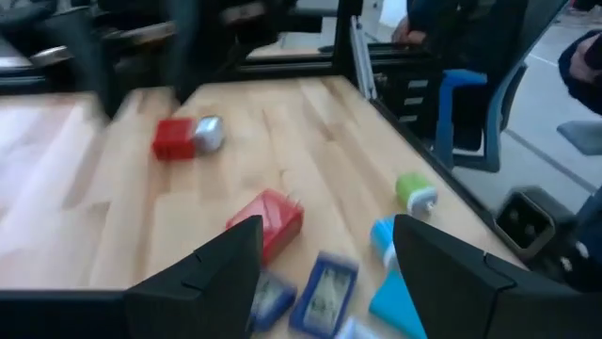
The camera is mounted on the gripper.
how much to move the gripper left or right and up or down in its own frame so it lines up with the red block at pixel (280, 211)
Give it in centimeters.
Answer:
In the gripper's own frame, pointing the fingers straight at the red block at pixel (280, 211) calls for a shift of 3.1 centimeters to the left and 6.9 centimeters down.
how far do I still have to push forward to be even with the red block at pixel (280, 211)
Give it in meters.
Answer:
It's 0.145 meters.
